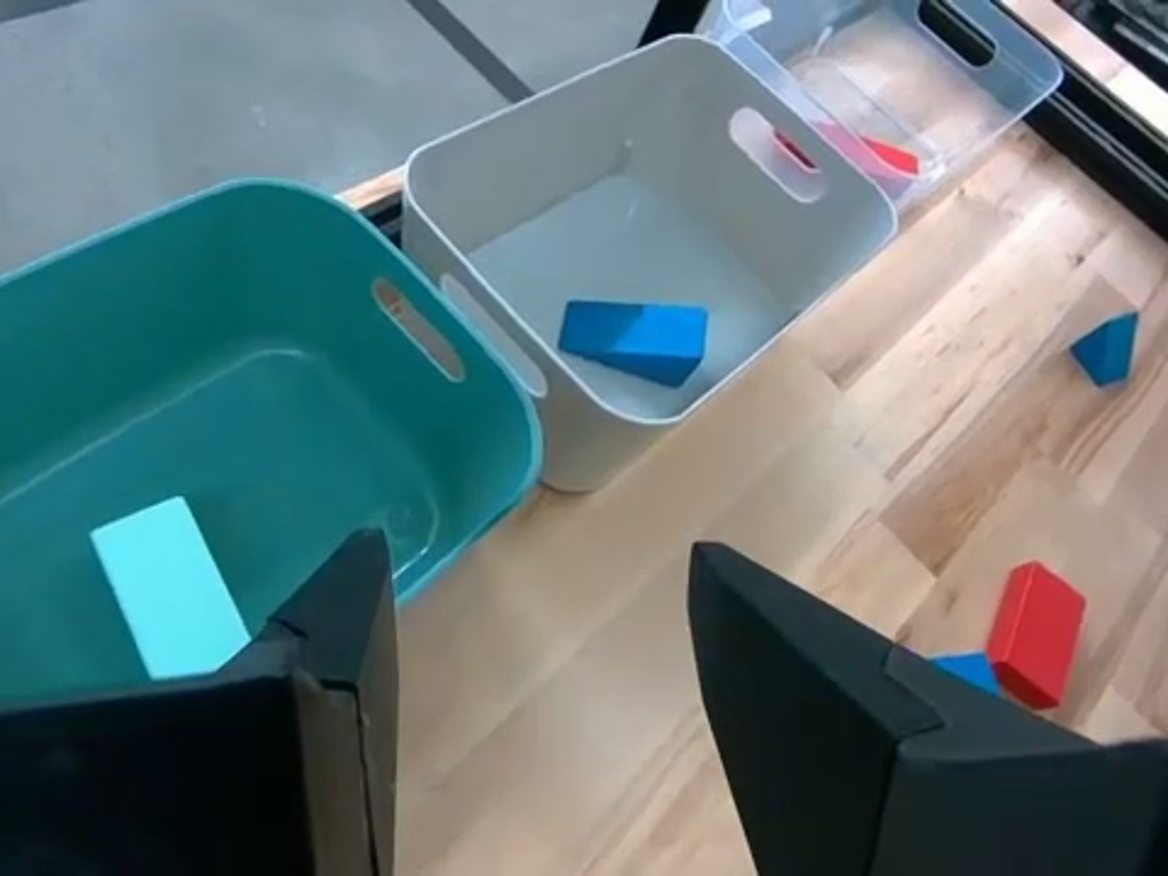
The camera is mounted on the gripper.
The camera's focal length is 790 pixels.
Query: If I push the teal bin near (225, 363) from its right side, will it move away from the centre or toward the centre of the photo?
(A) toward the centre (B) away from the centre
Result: B
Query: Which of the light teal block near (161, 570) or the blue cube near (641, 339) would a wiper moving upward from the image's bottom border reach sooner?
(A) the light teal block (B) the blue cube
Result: A
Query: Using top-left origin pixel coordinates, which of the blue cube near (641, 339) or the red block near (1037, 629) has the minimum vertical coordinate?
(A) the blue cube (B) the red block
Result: A
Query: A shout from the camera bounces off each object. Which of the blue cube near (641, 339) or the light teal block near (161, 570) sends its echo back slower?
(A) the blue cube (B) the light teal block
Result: A
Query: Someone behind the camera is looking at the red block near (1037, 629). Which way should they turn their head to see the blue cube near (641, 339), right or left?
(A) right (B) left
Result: B
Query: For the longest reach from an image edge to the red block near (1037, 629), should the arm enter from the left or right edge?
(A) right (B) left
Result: B
